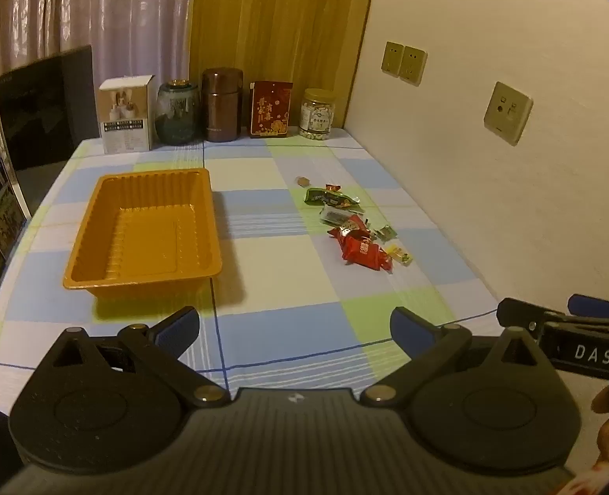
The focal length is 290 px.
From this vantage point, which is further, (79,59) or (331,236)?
(79,59)

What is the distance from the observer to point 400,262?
1.607 feet

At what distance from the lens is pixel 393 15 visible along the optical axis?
57.5cm

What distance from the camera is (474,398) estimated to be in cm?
5.4

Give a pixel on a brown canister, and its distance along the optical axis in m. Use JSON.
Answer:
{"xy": [221, 105], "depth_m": 0.672}

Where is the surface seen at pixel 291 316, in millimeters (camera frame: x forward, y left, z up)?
(382, 17, -92)

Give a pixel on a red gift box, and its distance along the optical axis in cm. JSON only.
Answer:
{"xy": [270, 108], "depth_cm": 72.7}

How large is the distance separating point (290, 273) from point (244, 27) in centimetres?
67.0

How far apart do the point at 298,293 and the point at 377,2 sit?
2.749ft

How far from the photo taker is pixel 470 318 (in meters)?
0.418

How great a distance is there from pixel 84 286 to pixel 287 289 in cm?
27.6

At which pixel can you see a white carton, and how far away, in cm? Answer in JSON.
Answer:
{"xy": [126, 115], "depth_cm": 56.7}

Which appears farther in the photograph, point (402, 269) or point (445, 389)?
point (402, 269)

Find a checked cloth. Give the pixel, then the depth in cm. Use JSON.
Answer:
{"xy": [263, 240], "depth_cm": 48.3}

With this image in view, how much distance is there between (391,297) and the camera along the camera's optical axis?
432 millimetres

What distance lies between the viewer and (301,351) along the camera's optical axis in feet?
1.136

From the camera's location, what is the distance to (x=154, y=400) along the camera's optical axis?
0.181 ft

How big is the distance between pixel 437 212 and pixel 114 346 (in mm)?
638

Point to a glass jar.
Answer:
(177, 113)

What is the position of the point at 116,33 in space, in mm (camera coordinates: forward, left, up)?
(989, 985, 1126)

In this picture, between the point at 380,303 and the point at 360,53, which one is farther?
the point at 360,53

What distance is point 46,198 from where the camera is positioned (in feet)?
1.485
